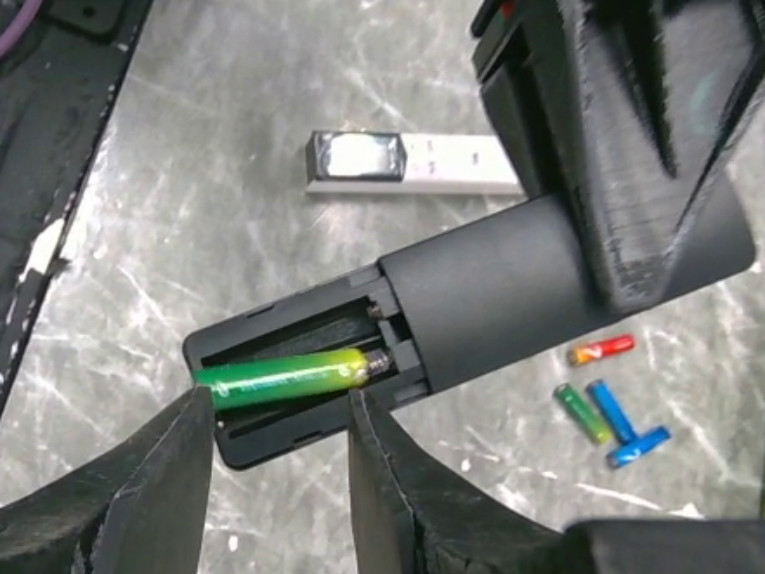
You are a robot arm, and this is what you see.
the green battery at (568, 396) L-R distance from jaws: 168 mm to the right
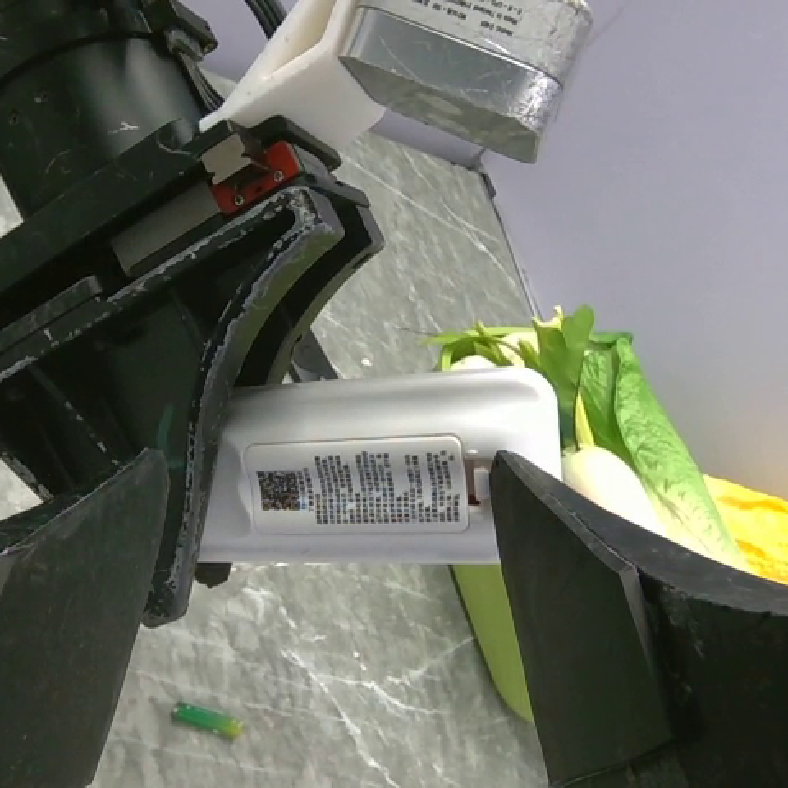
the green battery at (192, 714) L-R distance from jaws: 87 mm to the left
